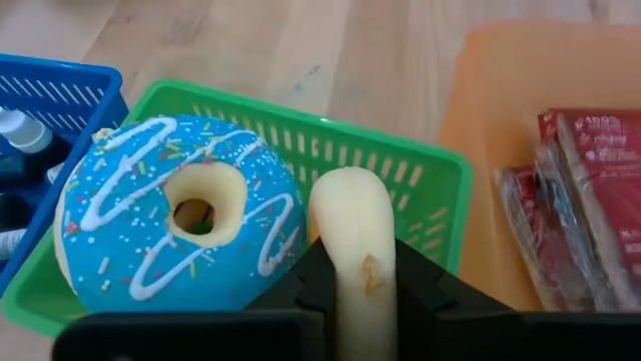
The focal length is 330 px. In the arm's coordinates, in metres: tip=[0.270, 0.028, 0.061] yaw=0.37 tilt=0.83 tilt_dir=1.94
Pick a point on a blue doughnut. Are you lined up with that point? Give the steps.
Blue doughnut: at (175, 217)
Spot straight below the gripper: (353, 240)
Offset right in the picture ≈ -0.060 m
Offset up in the picture ≈ 0.007 m
Picture right, in the arm's axes = (cos(yaw), sin(yaw)) = (cos(0.37), sin(0.37)) = (0.932, 0.362)
Picture up, in the arm's axes = (-sin(yaw), cos(yaw)) = (-0.362, 0.932)
Move = offset right * picture right + offset up * picture up = -0.060 * (0.932, 0.362) + 0.007 * (-0.362, 0.932) = (-0.058, -0.015) m
Target = tip + move = (0.270, 0.028) + (-0.058, -0.015) = (0.212, 0.013) m
Length of the move = sqrt((-0.058)^2 + (-0.015)^2) = 0.060 m
Lined up (within 0.02 m)? 0.060 >= 0.02, so no
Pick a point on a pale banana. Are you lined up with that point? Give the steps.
Pale banana: at (352, 263)
Spot straight below the gripper: (353, 240)
Offset right in the picture ≈ -0.003 m
Offset up in the picture ≈ -0.015 m
Picture right, in the arm's axes = (cos(yaw), sin(yaw)) = (cos(0.37), sin(0.37)) = (0.932, 0.362)
Picture up, in the arm's axes = (-sin(yaw), cos(yaw)) = (-0.362, 0.932)
Move = offset right * picture right + offset up * picture up = -0.003 * (0.932, 0.362) + (-0.015) * (-0.362, 0.932) = (0.003, -0.015) m
Target = tip + move = (0.270, 0.028) + (0.003, -0.015) = (0.273, 0.013) m
Length of the move = sqrt(0.003^2 + (-0.015)^2) = 0.015 m
Lined up (within 0.02 m)? 0.015 < 0.02, so yes
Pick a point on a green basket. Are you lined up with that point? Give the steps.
Green basket: at (426, 186)
Spot straight below the gripper: (353, 240)
Offset right in the picture ≈ 0.037 m
Offset up in the picture ≈ 0.034 m
Picture right, in the arm's axes = (cos(yaw), sin(yaw)) = (cos(0.37), sin(0.37)) = (0.932, 0.362)
Picture up, in the arm's axes = (-sin(yaw), cos(yaw)) = (-0.362, 0.932)
Move = offset right * picture right + offset up * picture up = 0.037 * (0.932, 0.362) + 0.034 * (-0.362, 0.932) = (0.022, 0.045) m
Target = tip + move = (0.270, 0.028) + (0.022, 0.045) = (0.292, 0.073) m
Length of the move = sqrt(0.022^2 + 0.045^2) = 0.050 m
Lined up (within 0.02 m)? 0.050 >= 0.02, so no
